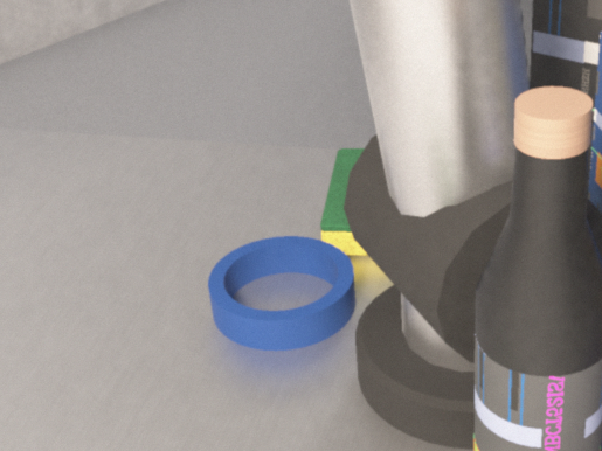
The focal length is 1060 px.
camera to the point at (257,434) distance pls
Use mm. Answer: 608 mm.
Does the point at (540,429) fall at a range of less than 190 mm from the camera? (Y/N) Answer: N.
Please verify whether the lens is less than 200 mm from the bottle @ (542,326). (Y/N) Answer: N.
